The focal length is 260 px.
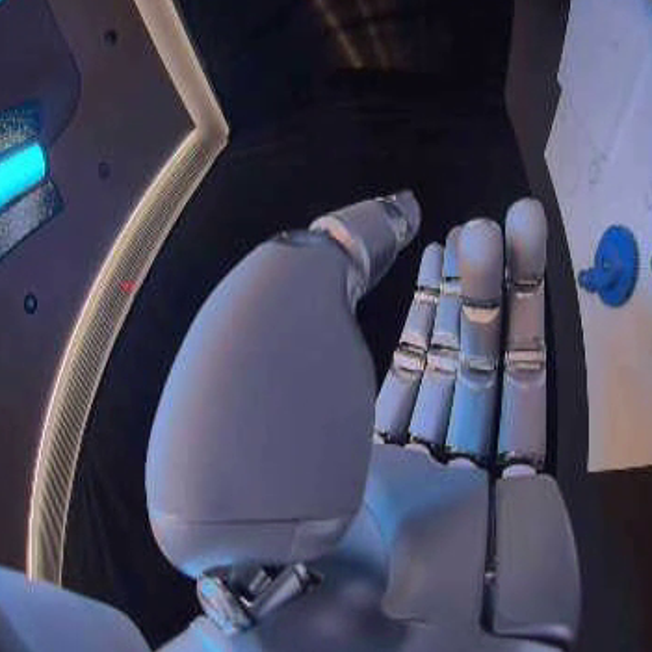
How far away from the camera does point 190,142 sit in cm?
135.5

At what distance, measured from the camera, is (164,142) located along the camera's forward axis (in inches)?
49.76

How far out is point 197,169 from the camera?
54.46 inches

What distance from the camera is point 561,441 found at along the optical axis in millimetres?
232

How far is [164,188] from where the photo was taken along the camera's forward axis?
124.0 cm
